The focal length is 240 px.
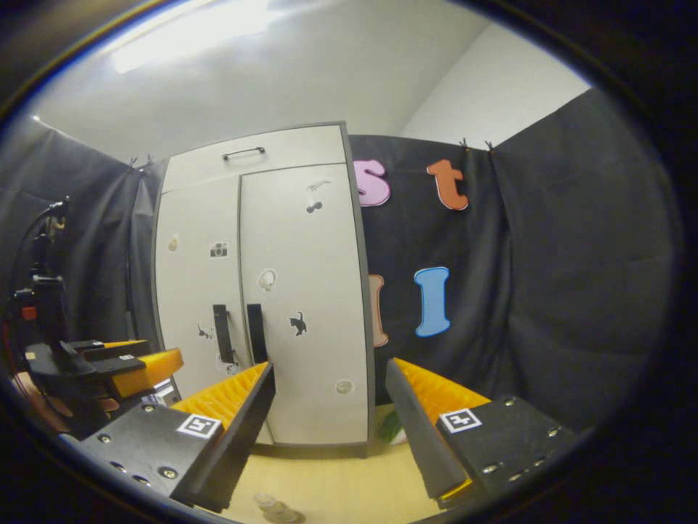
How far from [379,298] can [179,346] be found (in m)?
0.687

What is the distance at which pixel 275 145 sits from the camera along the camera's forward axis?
0.524 metres

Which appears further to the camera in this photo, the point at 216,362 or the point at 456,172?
the point at 456,172

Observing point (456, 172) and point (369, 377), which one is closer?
point (369, 377)

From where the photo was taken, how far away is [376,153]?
0.937 meters

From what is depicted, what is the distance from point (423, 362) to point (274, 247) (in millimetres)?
792

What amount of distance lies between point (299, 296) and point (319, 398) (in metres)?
0.271

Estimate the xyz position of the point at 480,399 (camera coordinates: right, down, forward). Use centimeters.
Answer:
(6.9, 7.6, 8.3)

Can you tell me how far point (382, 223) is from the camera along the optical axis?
2.902 ft

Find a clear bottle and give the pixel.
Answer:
(276, 507)

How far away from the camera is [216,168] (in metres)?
0.501

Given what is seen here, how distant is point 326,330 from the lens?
1.497 ft

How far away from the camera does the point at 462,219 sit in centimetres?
94.0

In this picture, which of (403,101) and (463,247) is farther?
(403,101)

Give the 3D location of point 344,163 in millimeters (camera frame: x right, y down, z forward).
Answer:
(-7, -270, 518)

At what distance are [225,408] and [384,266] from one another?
2.681 ft

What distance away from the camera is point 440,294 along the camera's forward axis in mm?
884

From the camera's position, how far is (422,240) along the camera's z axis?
35.39 inches
